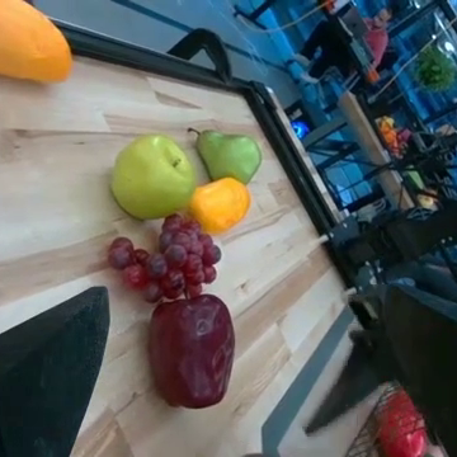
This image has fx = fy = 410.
Q1. Report the depth value at the green pear at x=229, y=151.
A1. approx. 51.1 cm

Q2. Report the depth value at the green apple at x=152, y=173.
A2. approx. 35.8 cm

Q3. Report the depth value at the red fruit at x=133, y=274.
A3. approx. 32.9 cm

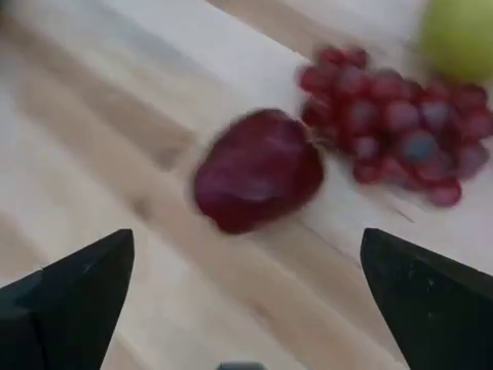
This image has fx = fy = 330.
Q4. Report the depth value at the yellow-green fruit at x=482, y=34.
A4. approx. 16.2 cm

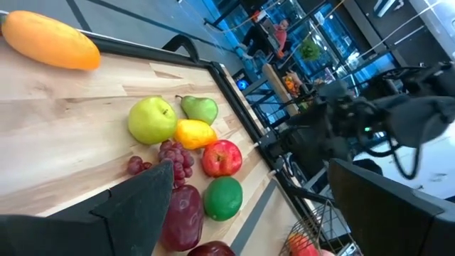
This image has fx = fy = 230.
Q5. Report the depth value at the green apple at x=152, y=117.
A5. approx. 35.5 cm

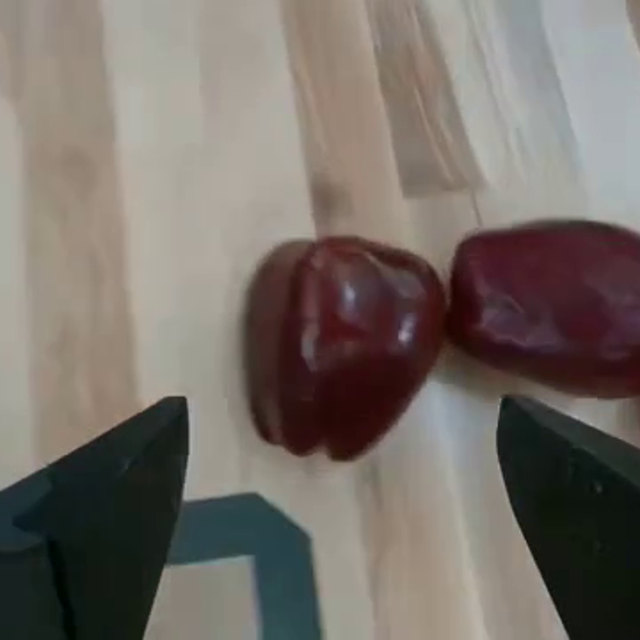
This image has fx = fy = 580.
Q6. Report the depth value at the dark red apple at x=345, y=308.
A6. approx. 19.1 cm

